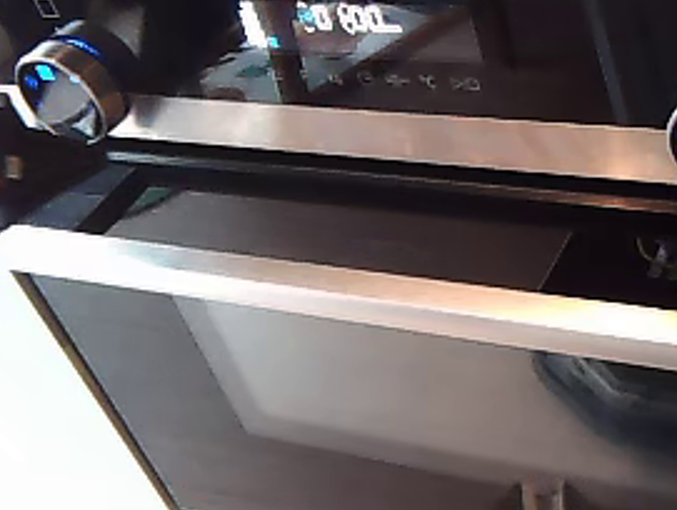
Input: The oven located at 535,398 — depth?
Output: It's roughly 62.0 cm from the lens.
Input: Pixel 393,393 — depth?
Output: It's roughly 68.5 cm from the lens.
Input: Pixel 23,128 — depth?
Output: It's roughly 57.0 cm from the lens.
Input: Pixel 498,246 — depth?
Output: It's roughly 55.2 cm from the lens.
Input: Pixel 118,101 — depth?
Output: It's roughly 60.6 cm from the lens.
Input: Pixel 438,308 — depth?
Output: It's roughly 55.5 cm from the lens.
